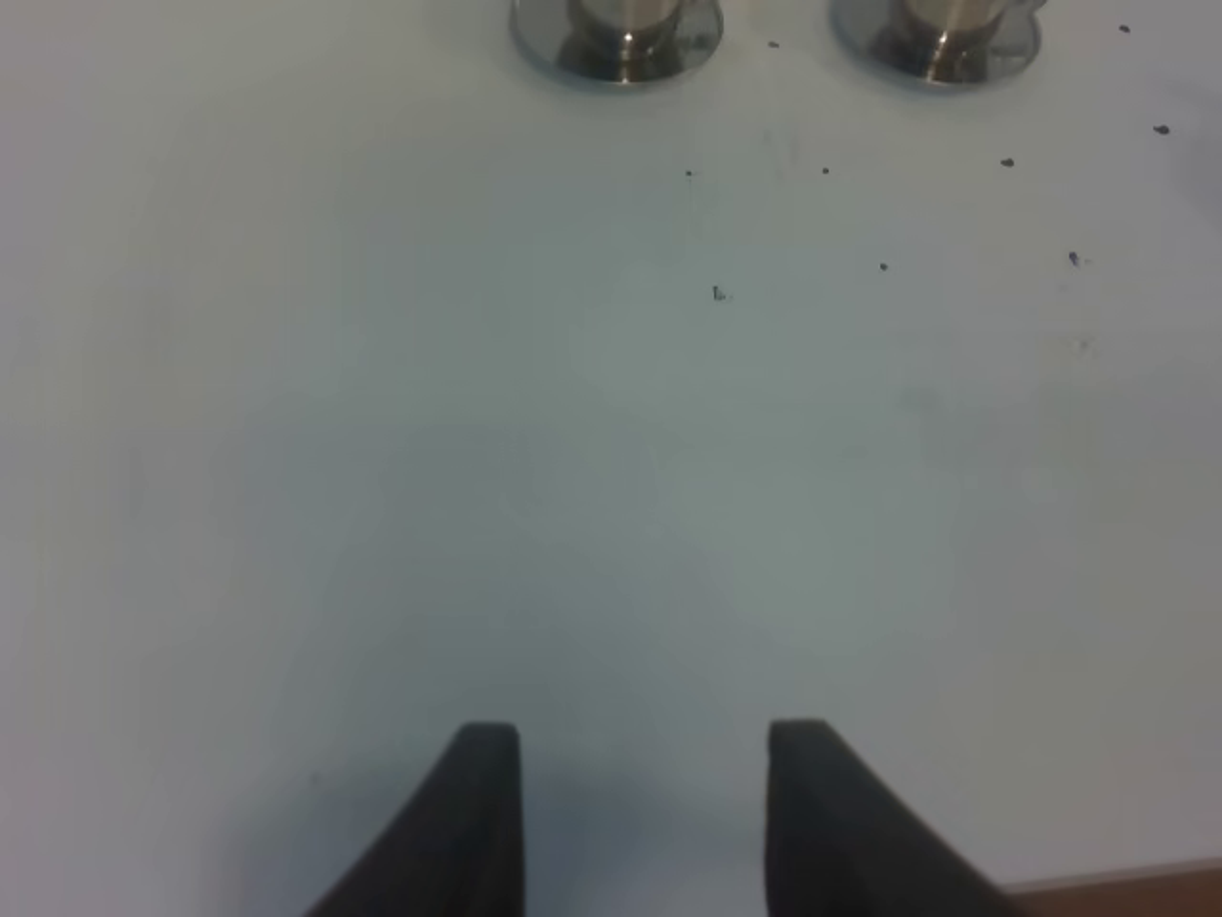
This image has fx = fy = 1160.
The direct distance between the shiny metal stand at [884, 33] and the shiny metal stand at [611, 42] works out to 0.126 metres.
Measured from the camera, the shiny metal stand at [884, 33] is 0.535 metres away.
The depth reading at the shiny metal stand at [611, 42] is 0.521 metres.
